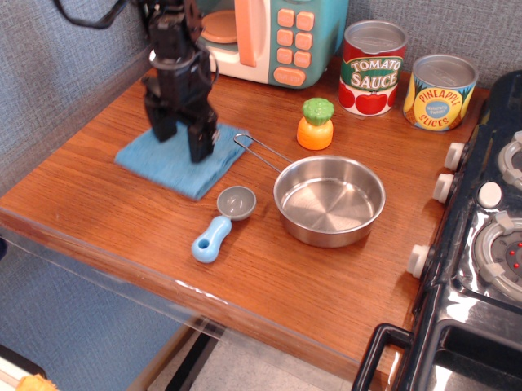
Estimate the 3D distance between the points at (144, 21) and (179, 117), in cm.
10.0
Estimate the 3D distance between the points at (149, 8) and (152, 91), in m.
0.095
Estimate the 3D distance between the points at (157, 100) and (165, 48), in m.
0.082
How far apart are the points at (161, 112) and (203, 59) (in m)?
0.078
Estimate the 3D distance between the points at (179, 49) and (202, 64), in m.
0.037
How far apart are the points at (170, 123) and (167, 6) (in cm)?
15.5
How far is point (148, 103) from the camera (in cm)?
50.5
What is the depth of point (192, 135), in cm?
47.9
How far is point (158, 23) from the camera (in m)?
0.424
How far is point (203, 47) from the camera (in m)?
0.468
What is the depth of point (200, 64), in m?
0.469
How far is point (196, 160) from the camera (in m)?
0.501
